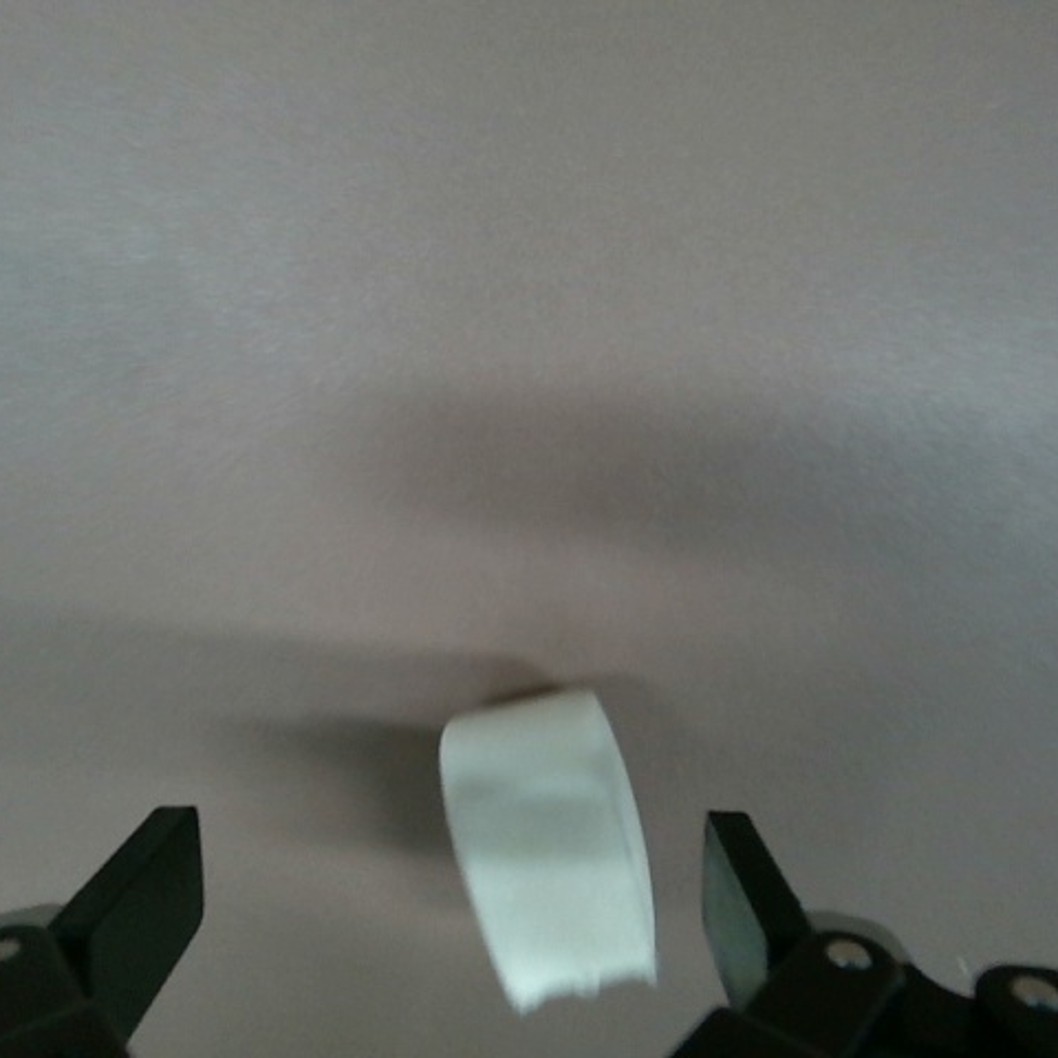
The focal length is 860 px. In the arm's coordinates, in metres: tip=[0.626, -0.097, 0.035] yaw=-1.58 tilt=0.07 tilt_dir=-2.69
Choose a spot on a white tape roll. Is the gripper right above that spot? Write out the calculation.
White tape roll: at (549, 849)
Going straight down, the gripper lands at: (452, 843)
Error right in the picture ≈ 0.020 m
Error up in the picture ≈ -0.002 m
Picture right, in the arm's axes = (cos(yaw), sin(yaw)) = (cos(-1.58), sin(-1.58)) = (-0.009, -1.000)
Picture up, in the arm's axes = (-sin(yaw), cos(yaw)) = (1.000, -0.009)
Move = error right × picture right + error up × picture up = 0.020 × (-0.009, -1.000) + (-0.002) × (1.000, -0.009) = (-0.002, -0.020) m
Goal = tip + move = (0.626, -0.097) + (-0.002, -0.020) = (0.624, -0.117) m
Length of the move = √((-0.002)² + (-0.020)²) = 0.02010 m
Lined up (within 0.02 m)? 0.02010 ≥ 0.02, so no
